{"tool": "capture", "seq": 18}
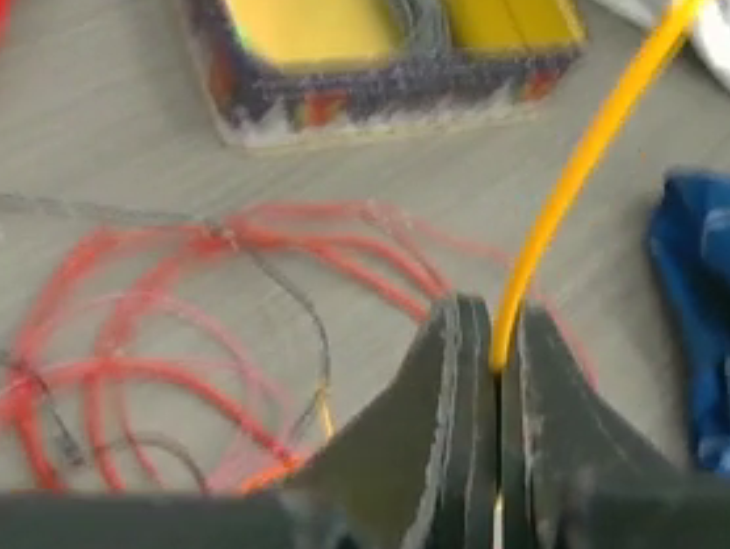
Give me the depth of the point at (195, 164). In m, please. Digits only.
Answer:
0.435
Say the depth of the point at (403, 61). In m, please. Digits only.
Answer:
0.422
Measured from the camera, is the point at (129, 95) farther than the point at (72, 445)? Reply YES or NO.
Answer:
YES
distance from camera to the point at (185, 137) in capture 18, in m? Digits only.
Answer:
0.440
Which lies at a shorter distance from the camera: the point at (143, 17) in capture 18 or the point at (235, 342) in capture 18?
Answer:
point at (235, 342) in capture 18
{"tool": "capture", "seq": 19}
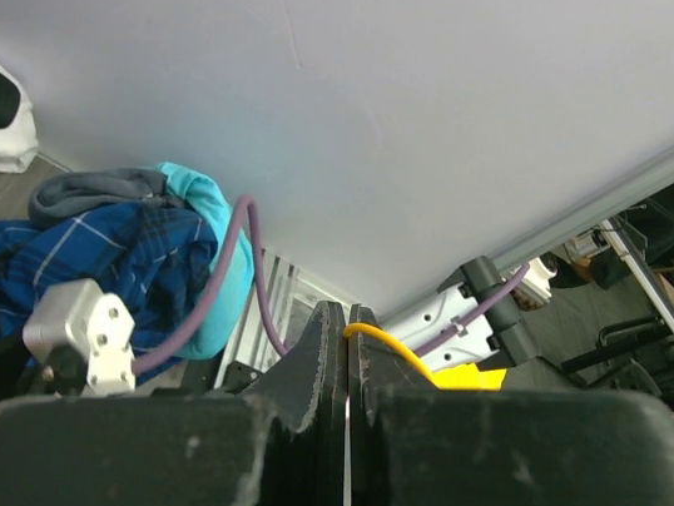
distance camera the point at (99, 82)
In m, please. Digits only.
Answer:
0.625
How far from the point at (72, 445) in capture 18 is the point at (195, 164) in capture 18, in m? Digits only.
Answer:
0.126
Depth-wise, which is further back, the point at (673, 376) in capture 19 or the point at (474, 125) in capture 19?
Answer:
point at (673, 376) in capture 19
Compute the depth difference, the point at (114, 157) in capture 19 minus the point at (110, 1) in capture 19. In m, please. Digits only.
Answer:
0.163
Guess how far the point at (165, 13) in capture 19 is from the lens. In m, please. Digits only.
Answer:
0.551
